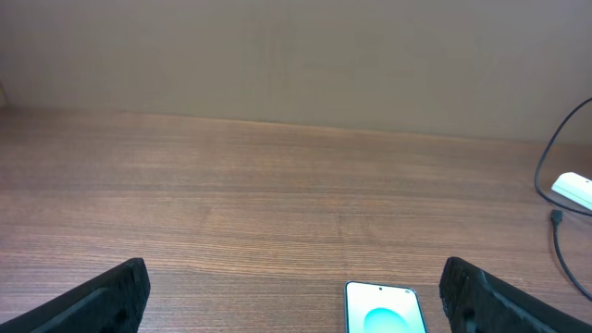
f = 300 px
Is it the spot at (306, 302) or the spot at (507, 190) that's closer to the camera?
That's the spot at (306, 302).

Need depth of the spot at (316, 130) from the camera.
It's about 60.4 cm away.

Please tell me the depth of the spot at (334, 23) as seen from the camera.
About 52.9 cm from the camera.

